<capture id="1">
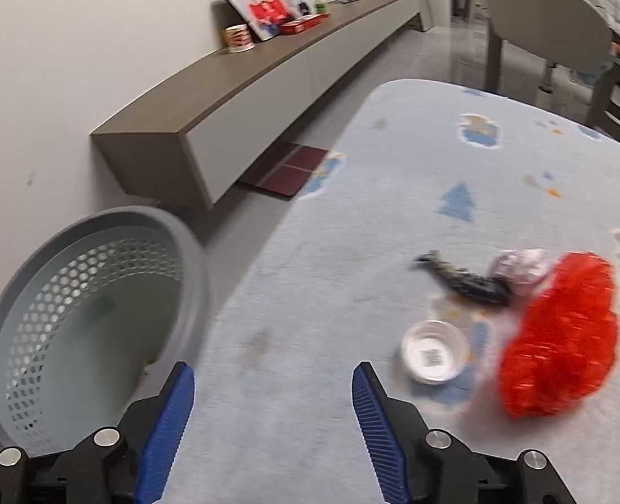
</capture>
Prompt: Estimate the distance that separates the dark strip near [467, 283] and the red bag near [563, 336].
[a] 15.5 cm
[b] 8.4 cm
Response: [b]

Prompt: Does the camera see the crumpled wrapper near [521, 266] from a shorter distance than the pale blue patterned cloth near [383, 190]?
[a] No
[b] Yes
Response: [b]

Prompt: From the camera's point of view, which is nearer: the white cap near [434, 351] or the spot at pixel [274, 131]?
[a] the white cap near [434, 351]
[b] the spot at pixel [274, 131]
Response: [a]

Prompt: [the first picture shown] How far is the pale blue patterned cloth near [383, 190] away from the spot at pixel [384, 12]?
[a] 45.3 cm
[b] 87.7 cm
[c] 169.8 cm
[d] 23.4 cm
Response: [c]

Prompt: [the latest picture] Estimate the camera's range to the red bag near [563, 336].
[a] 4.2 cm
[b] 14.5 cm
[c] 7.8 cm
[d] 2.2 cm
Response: [b]

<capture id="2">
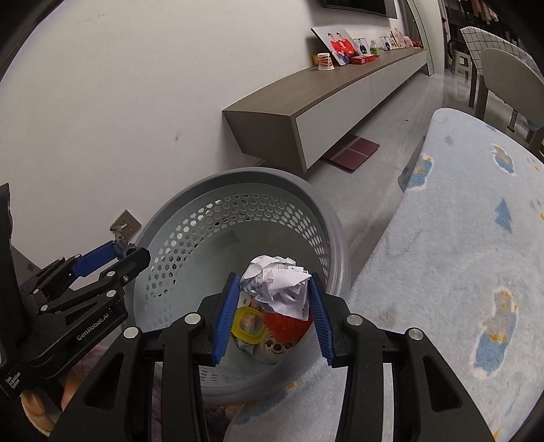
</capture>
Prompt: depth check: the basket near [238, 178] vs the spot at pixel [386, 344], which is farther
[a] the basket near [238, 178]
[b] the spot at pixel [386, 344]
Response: [a]

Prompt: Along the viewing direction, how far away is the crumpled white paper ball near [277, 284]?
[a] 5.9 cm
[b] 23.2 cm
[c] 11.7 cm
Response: [c]

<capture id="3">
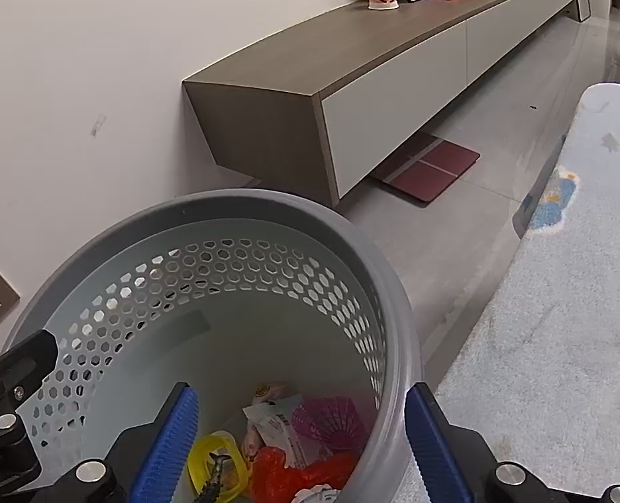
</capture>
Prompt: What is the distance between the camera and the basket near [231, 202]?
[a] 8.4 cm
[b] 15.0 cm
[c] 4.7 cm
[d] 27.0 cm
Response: [d]

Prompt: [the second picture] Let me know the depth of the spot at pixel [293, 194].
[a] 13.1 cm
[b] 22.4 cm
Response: [b]

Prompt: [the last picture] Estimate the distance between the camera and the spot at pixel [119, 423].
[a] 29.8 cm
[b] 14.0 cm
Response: [a]

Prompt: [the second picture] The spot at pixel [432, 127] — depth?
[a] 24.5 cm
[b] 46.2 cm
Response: [a]

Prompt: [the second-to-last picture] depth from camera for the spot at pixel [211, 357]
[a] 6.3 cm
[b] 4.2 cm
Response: [a]

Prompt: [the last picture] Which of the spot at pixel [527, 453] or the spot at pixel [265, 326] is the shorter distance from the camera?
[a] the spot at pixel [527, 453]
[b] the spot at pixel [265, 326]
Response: [a]

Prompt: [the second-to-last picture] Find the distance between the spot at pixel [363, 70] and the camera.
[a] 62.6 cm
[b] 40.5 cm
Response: [a]

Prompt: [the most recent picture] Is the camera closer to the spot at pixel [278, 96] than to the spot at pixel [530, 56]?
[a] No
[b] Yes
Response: [b]

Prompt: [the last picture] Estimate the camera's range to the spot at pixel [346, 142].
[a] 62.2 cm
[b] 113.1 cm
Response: [a]

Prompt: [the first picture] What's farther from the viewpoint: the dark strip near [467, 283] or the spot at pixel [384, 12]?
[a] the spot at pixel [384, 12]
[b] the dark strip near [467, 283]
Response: [a]

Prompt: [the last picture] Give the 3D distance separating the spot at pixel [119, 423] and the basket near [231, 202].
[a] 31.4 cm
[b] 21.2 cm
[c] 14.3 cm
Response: [b]

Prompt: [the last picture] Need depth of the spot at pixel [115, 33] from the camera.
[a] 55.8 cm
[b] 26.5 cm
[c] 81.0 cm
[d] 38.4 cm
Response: [a]

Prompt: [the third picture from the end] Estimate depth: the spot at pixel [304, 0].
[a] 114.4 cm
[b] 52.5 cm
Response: [a]

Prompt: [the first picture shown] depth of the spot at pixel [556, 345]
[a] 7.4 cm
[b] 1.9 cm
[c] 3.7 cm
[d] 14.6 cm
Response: [d]

